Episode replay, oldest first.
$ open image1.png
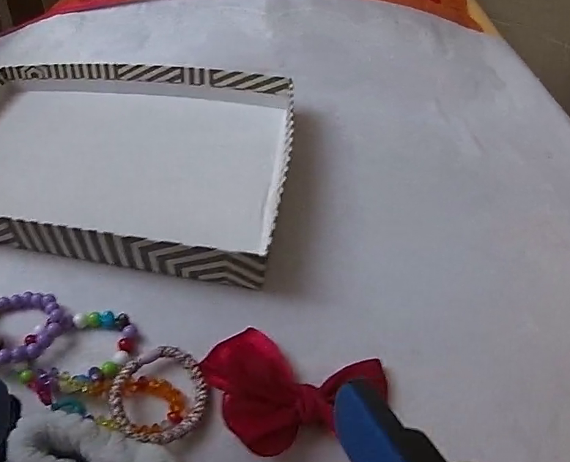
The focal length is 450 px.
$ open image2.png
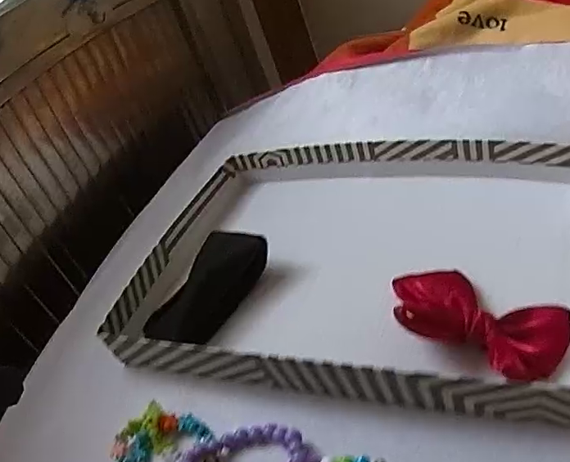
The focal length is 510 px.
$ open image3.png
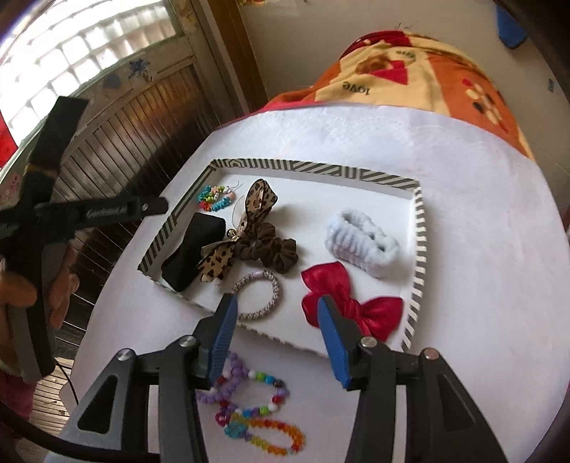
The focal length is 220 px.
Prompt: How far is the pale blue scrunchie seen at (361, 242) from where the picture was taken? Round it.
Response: 19 cm

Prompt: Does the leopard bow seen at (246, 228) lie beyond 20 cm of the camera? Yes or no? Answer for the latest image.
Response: Yes

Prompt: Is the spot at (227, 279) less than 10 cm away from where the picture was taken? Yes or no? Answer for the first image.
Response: No

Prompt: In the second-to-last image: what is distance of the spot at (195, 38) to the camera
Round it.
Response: 74 cm

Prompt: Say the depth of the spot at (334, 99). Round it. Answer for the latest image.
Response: 33 cm

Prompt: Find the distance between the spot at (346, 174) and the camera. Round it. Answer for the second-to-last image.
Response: 45 cm

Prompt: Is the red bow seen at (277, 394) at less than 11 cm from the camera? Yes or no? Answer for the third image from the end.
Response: No

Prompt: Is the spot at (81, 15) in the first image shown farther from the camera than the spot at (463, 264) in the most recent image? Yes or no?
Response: Yes

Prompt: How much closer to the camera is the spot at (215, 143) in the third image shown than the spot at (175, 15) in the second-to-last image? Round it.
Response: 27 cm

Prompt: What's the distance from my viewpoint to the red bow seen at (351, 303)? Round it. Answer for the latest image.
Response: 19 cm

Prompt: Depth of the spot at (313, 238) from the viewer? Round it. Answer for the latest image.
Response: 26 cm

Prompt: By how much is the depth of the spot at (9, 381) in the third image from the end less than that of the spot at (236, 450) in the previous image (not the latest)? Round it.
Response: 5 cm

